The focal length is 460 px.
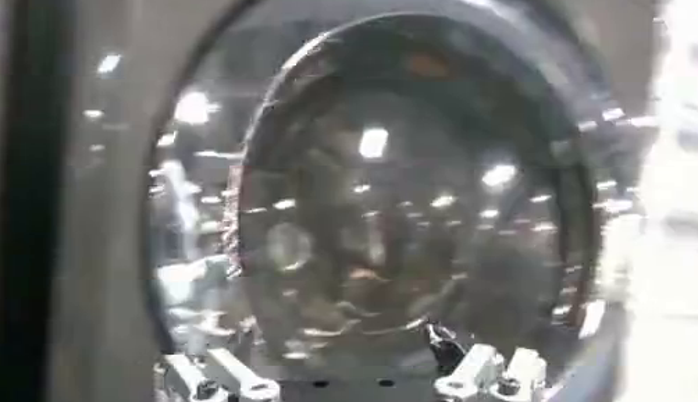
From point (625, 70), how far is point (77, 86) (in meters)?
0.564

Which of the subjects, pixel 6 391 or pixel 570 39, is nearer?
pixel 6 391

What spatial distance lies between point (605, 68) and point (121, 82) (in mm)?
500

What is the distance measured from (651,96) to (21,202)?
65.7 cm

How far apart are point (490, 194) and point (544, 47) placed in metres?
0.157

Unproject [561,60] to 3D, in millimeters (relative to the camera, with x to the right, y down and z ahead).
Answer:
(216, -143, 491)

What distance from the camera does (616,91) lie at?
0.547m

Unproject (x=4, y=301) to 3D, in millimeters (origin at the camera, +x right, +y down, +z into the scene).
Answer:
(-243, 70, 305)

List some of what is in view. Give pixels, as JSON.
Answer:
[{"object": "chrome-rimmed round door", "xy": [416, 175]}]

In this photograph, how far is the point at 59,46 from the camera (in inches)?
12.31

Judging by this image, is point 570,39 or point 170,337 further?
point 570,39

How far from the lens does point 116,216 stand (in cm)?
32.7

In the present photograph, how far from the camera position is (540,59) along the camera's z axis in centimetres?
47.8

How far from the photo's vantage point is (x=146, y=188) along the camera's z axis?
335 mm

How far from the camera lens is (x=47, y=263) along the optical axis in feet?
1.043

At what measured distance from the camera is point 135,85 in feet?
1.072

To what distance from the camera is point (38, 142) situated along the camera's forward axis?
1.034 feet

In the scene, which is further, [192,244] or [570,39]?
[570,39]
